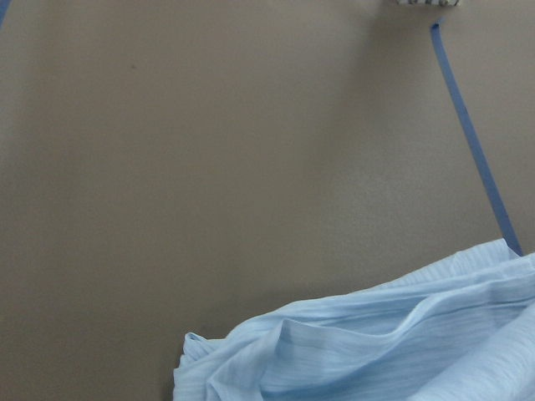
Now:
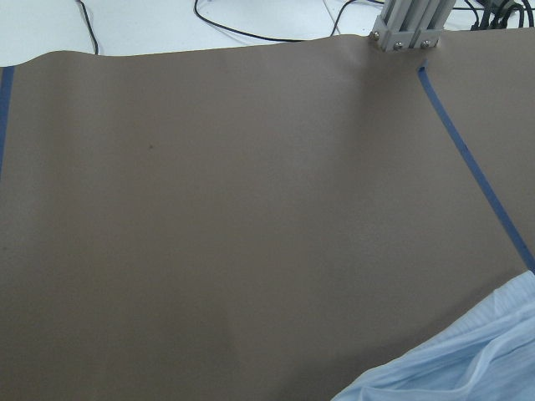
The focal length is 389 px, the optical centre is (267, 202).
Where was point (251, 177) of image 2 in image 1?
[227, 107]
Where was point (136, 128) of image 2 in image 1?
[123, 46]
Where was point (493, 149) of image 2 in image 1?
[496, 116]
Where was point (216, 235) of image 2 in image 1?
[178, 156]
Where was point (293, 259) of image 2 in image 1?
[251, 190]
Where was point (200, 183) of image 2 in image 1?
[174, 105]
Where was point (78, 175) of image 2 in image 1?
[57, 82]
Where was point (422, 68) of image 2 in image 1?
[436, 25]
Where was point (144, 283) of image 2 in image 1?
[96, 189]
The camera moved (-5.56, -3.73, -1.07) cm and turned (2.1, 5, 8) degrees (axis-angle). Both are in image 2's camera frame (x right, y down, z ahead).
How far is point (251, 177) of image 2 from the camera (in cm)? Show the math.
In image 1: (227, 107)
Lens distortion: small
Without the rotation = (227, 107) rotated by (-2.1, -5, -8) degrees = (181, 130)
Disparity in x = 181 - 251 = -70 px
Pixels from centre = 181 - 267 = -86 px
Depth = (focal length * move right - pixels from centre * move ahead) / disparity = (389 * (-5.56) - (-86) * (-1.07)) / (-70) = (-2162.84 - 92.02) / (-70) = -2254.86 / (-70) = 32.2 cm
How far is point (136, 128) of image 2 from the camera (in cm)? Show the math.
In image 1: (123, 46)
Lens distortion: small
Without the rotation = (123, 46) rotated by (-2.1, -5, -8) degrees = (65, 81)
Disparity in x = 65 - 136 = -71 px
Pixels from centre = 65 - 267 = -202 px
Depth = (focal length * move right - pixels from centre * move ahead) / disparity = (389 * (-5.56) - (-202) * (-1.07)) / (-71) = (-2162.84 - 216.14) / (-71) = -2378.98 / (-71) = 33.5 cm
